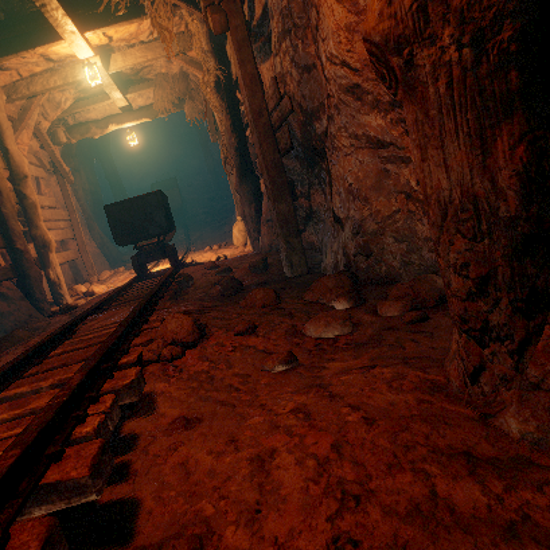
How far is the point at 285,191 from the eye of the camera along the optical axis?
15.9ft

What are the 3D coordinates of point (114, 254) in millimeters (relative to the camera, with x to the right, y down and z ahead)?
(-5446, -667, 13982)

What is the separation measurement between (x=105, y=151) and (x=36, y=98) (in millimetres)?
8092

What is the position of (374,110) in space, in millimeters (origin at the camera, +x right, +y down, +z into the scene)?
(701, -1191, 3316)

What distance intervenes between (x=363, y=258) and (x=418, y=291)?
0.96 m

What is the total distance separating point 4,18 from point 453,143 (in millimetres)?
7265

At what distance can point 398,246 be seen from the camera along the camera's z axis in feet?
11.4

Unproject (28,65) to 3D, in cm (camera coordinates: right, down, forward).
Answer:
(-474, -403, 783)

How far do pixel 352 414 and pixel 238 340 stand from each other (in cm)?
126

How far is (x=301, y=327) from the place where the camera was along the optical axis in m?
2.80

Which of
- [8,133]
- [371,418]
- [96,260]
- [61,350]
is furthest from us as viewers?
[96,260]

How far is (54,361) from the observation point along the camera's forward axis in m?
2.75

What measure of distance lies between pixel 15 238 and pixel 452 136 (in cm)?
741

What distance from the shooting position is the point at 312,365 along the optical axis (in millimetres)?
2273

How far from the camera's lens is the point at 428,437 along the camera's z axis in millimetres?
1353

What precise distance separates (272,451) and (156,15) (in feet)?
19.7

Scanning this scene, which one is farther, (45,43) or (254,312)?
(45,43)

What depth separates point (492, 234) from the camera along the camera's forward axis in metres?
1.27

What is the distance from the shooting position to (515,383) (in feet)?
4.37

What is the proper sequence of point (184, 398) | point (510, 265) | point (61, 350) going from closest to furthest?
point (510, 265)
point (184, 398)
point (61, 350)

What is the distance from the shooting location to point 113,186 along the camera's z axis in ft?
54.6

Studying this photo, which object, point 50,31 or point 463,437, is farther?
point 50,31

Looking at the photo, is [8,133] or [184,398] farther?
[8,133]
